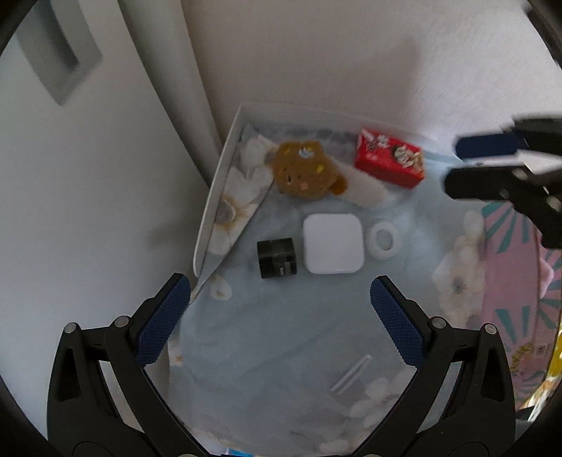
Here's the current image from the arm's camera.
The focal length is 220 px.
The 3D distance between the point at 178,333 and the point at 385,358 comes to 22.2 centimetres.
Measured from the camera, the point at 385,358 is 18.8 centimetres away.
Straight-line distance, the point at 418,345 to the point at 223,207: 21.0 centimetres.
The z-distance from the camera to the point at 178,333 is 18.8 centimetres.
